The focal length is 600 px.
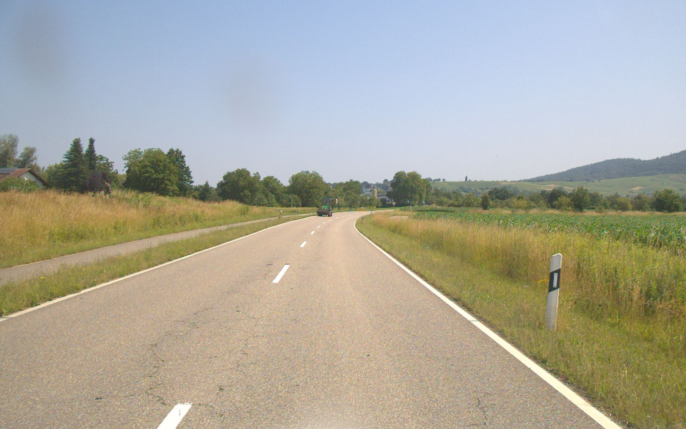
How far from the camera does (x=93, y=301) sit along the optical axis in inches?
380

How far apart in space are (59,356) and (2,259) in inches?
503

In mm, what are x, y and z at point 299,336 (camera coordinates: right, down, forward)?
(-522, 1402, 7272)

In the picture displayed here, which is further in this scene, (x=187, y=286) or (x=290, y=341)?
(x=187, y=286)

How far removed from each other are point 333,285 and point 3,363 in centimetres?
700

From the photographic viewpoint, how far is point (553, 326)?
295 inches

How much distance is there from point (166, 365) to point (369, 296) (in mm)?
5246

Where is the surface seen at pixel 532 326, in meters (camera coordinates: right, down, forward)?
(2.41, 1.35, 7.60)

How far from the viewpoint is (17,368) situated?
18.5 ft

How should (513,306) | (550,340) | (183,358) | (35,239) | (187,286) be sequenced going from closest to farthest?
(183,358)
(550,340)
(513,306)
(187,286)
(35,239)

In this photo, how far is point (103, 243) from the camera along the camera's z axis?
2393cm

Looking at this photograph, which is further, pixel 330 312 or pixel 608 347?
pixel 330 312

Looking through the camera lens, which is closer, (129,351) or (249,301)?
(129,351)

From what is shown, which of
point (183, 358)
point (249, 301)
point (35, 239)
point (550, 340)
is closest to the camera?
point (183, 358)

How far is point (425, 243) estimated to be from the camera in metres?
24.5

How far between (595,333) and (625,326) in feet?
3.80

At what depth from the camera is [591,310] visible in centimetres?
943

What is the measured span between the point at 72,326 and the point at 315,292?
178 inches

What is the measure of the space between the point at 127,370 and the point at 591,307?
7.06 meters

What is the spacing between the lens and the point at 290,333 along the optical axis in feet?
24.3

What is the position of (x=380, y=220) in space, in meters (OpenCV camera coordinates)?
(3.23, 0.50, 51.72)

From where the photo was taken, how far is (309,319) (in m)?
8.31

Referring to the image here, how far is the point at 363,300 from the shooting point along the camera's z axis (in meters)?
10.3
